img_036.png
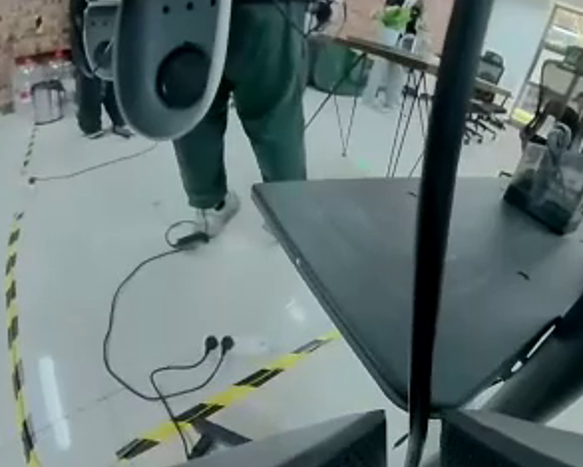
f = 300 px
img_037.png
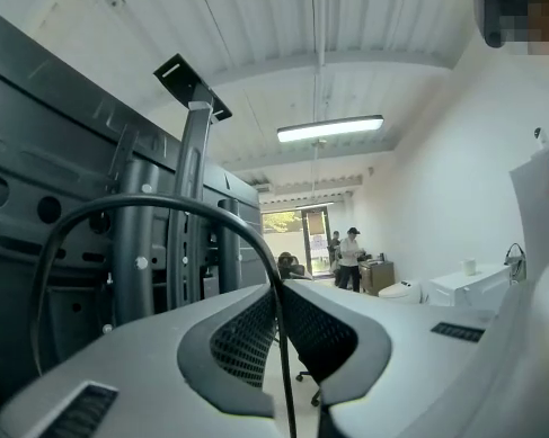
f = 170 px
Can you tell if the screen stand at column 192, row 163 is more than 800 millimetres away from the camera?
nope
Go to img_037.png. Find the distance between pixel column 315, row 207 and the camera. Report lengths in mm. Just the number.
4622
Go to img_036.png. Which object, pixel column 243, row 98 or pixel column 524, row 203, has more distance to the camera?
pixel column 243, row 98
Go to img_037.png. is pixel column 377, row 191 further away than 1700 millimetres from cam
yep
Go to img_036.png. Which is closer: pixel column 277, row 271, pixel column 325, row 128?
pixel column 277, row 271
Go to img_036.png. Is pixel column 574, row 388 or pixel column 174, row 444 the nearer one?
pixel column 574, row 388
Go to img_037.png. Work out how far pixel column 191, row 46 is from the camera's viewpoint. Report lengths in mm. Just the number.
914
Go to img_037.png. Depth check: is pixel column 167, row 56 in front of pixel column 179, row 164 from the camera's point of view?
nope
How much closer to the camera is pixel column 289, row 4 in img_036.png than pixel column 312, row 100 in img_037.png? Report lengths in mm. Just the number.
903
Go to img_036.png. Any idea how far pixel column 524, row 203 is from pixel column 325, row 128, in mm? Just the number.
2351
